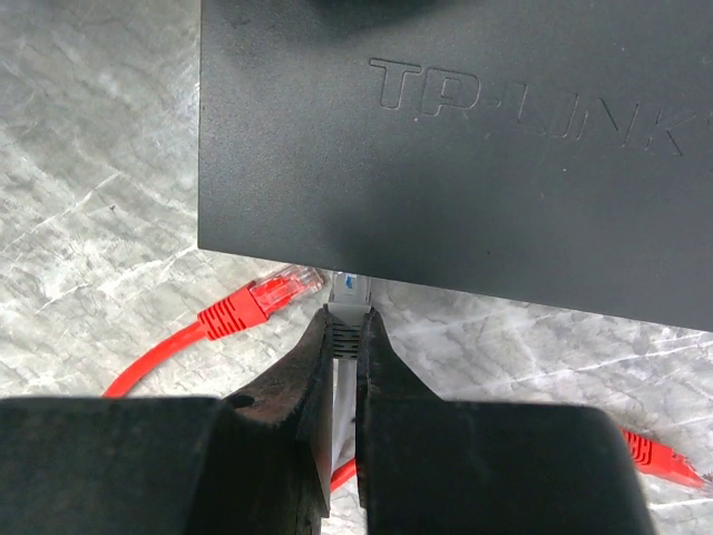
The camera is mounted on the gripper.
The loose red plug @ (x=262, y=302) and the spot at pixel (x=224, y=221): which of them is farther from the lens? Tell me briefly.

That's the loose red plug @ (x=262, y=302).

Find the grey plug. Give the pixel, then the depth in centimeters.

(x=348, y=291), 14.0 cm

